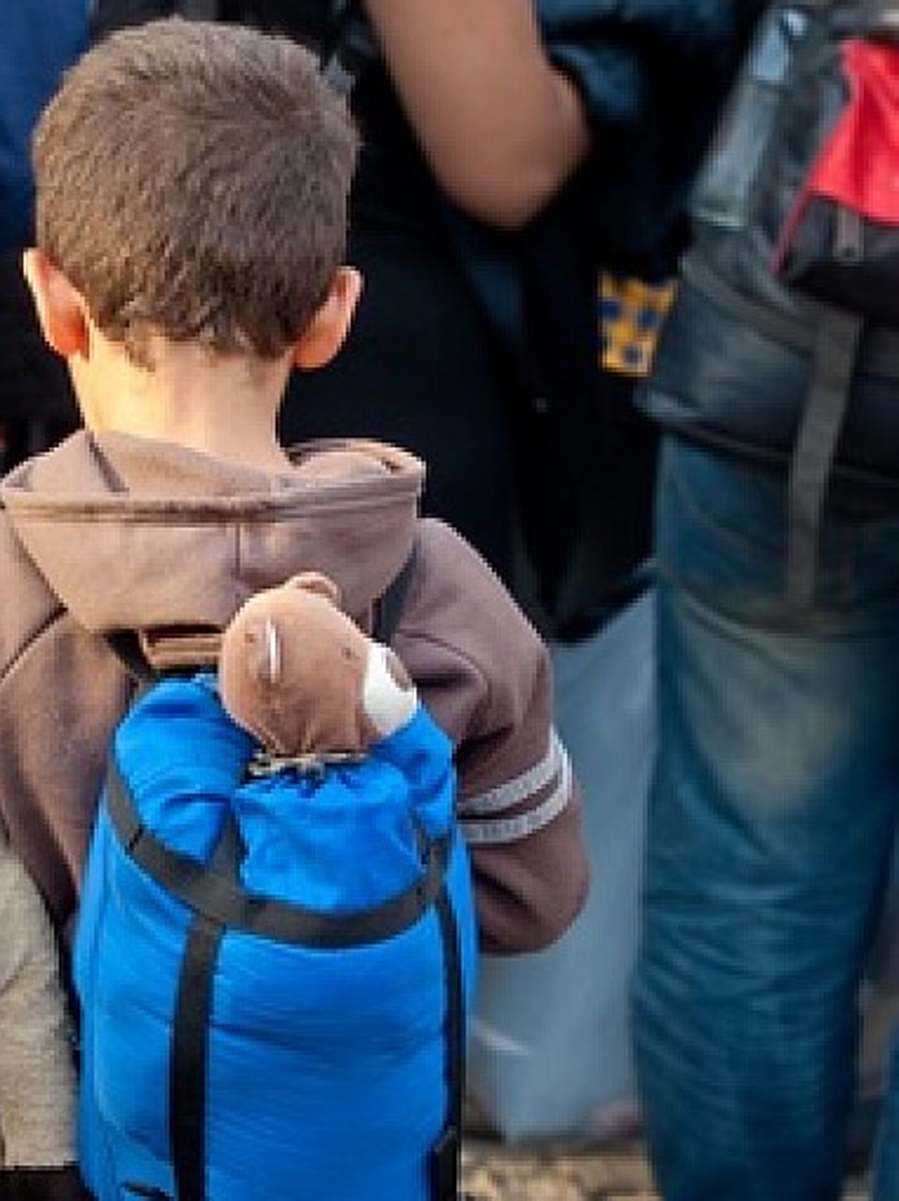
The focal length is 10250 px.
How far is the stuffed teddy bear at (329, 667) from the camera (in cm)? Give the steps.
Endpoints: (244, 603), (369, 749)
True size ≈ 9.2 cm
Size in the image = √((369 − 244)² + (749 − 603)²) = 192 px
Depth = focal length × true size / size in the image = 10250 × 9.2 / 192 = 491.1 cm
